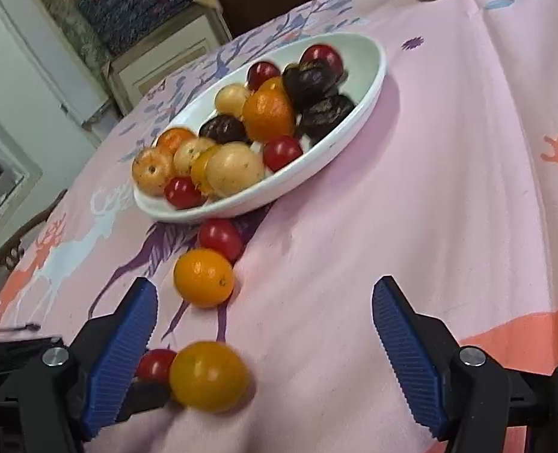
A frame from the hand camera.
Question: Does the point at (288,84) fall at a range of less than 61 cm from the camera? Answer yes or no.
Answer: yes

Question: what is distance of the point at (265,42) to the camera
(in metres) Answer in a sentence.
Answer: The estimated depth of the point at (265,42) from the camera is 0.556 m.

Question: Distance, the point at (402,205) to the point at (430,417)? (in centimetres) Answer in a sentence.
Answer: The Euclidean distance from the point at (402,205) to the point at (430,417) measures 14.7 cm.

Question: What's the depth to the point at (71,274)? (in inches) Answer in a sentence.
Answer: The z-distance from the camera to the point at (71,274) is 14.1 in.

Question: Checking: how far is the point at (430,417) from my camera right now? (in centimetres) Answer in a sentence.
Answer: The distance from the camera to the point at (430,417) is 7.2 cm.

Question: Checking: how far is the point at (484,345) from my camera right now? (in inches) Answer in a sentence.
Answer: From the viewpoint of this photo, the point at (484,345) is 5.0 in away.

